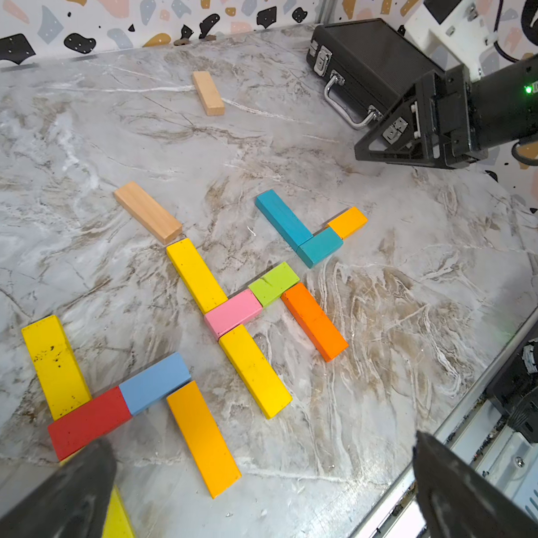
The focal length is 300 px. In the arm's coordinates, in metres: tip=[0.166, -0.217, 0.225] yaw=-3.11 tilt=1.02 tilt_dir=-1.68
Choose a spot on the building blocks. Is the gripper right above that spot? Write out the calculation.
Building blocks: at (232, 312)
Spot straight below the gripper: (211, 463)
Gap right in the picture ~ 0.011 m
Gap up in the picture ~ 0.135 m
Picture right, in the arm's axes = (cos(yaw), sin(yaw)) = (cos(-3.11), sin(-3.11)) = (-1.000, -0.032)
Picture up, in the arm's axes = (-sin(yaw), cos(yaw)) = (0.032, -1.000)
Move = gap right * picture right + gap up * picture up = 0.011 * (-1.000, -0.032) + 0.135 * (0.032, -1.000) = (-0.007, -0.135) m
Goal = tip + move = (0.166, -0.217) + (-0.007, -0.135) = (0.159, -0.352) m
Distance to move = sqrt((-0.007)**2 + (-0.135)**2) = 0.135 m
Lined up (within 0.02 m)? 0.135 >= 0.02, so no
